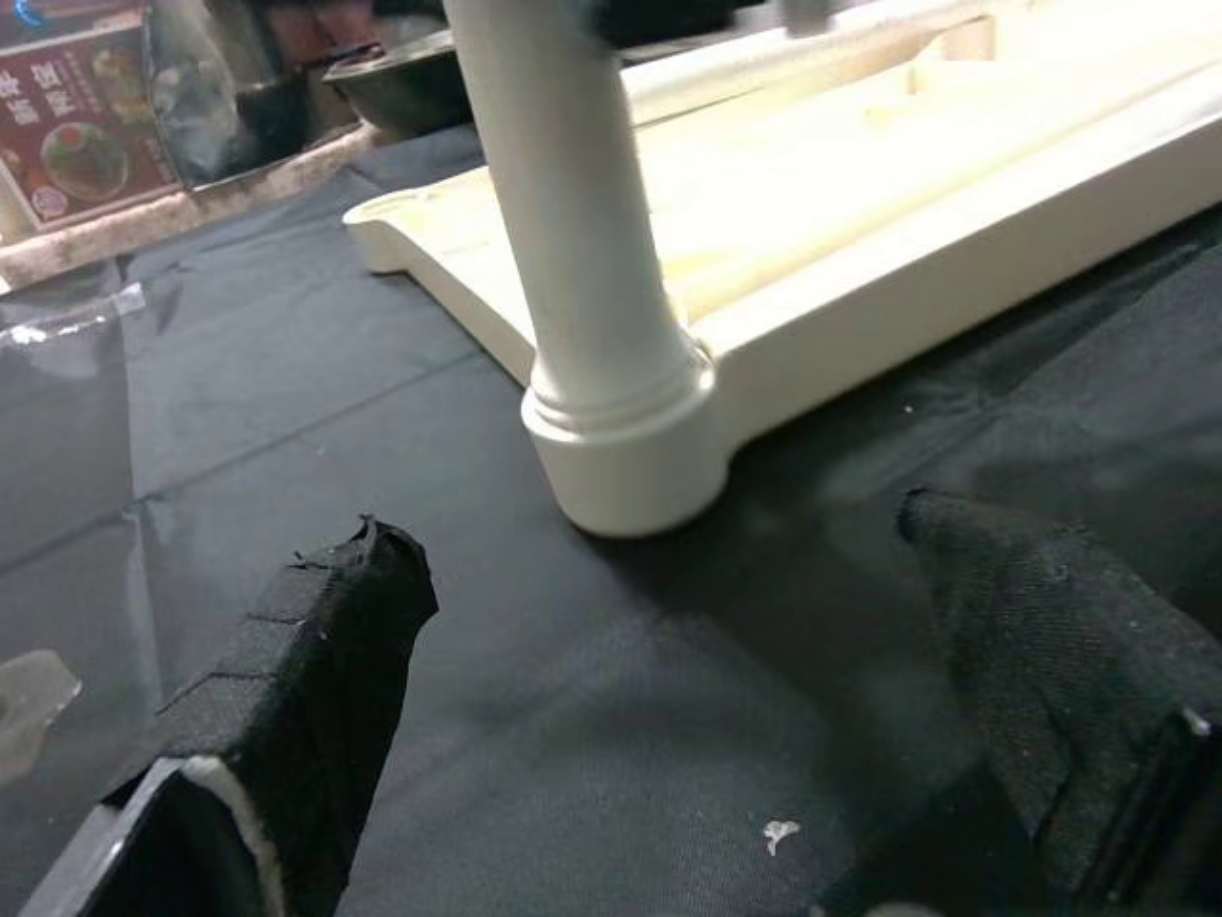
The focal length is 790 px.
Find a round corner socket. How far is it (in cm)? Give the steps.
Location: (631, 478)
Opposite edges: (546, 471), (720, 434)
Size in the image = sqrt((720 - 546)**2 + (471 - 434)**2) = 178 px
Real size ~ 4.7 cm
Distance from the camera = focal length * real size / size in the image = 790 * 4.7 / 178 = 20.9 cm
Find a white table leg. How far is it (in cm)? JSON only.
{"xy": [617, 409], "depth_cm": 19.4}
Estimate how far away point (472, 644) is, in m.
0.194
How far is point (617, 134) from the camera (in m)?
0.164
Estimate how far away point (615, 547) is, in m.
0.212
